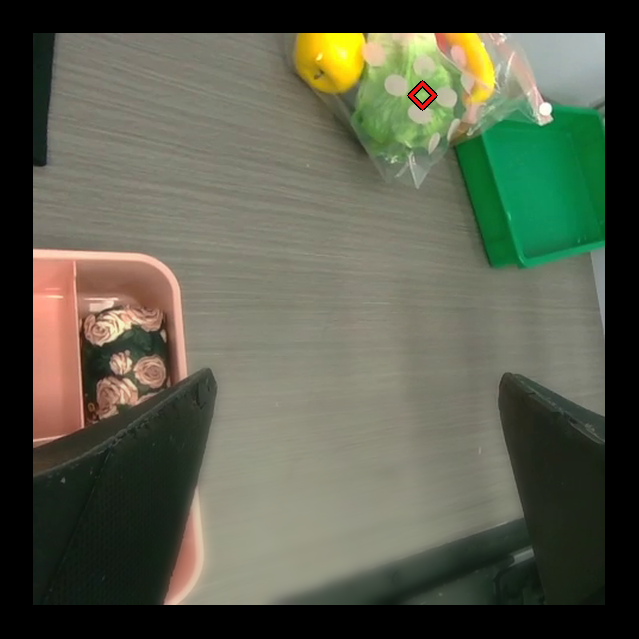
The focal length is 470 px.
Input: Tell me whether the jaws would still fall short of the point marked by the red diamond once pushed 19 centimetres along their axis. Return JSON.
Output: {"estimate": true}
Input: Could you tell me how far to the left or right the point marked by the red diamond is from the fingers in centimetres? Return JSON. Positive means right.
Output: {"right_cm": 6.1}
